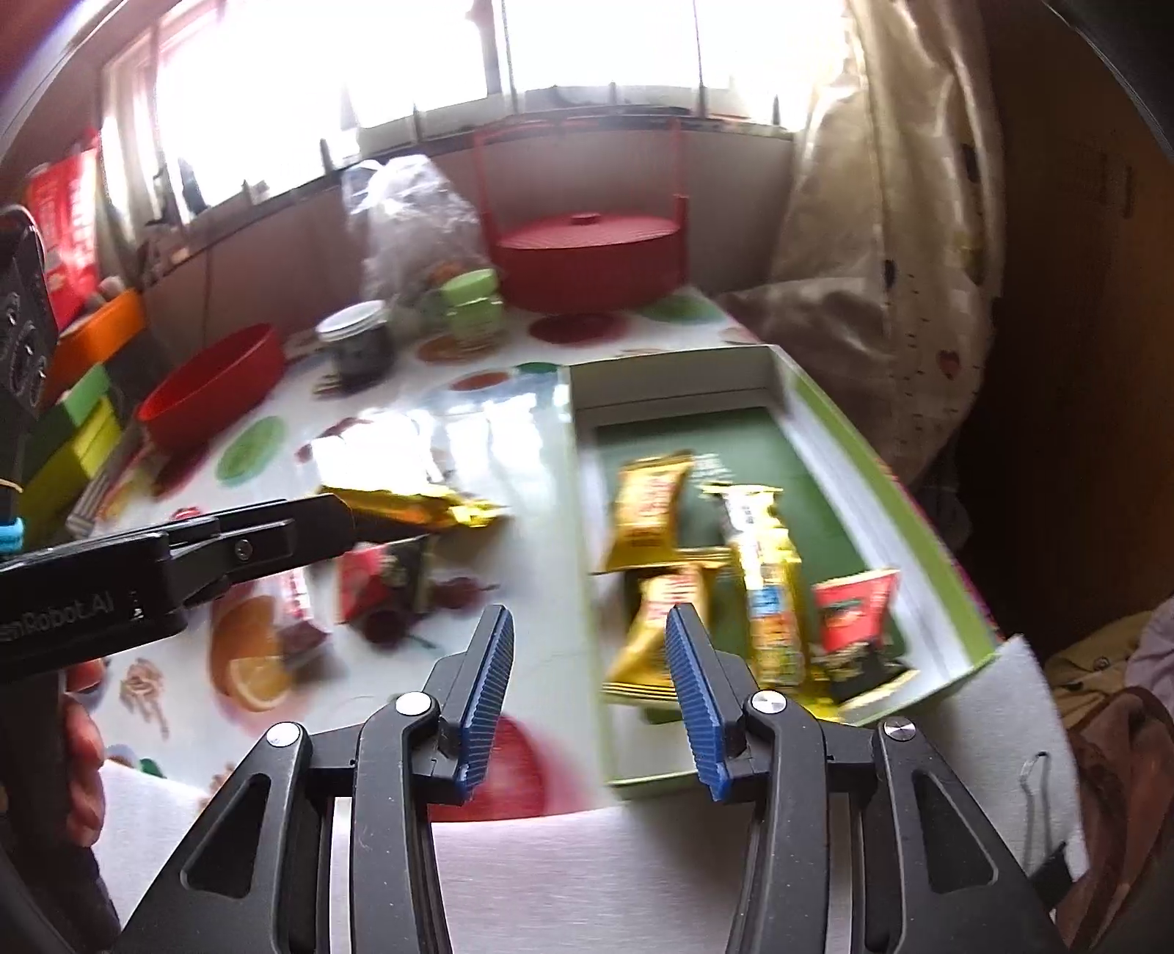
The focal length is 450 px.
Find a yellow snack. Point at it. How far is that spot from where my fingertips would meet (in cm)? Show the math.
Where the fingertips would meet: pixel (589, 623), depth ~ 12.9 cm
Yellow snack: pixel (642, 511), depth ~ 19.8 cm
Forward = object depth - fingertip depth = 19.8 - 12.9 = 6.9 cm
Right of the fingertips ~ 2.4 cm
Down from the fingertips ~ -3.1 cm
Distance = sqrt(forward**2 + right**2 + down**2) = sqrt(6.9**2 + 2.4**2 + (-3.1)**2) = 7.9 cm
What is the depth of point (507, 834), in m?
0.124
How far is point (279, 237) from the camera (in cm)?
46.6
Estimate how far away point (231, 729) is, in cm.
15.2
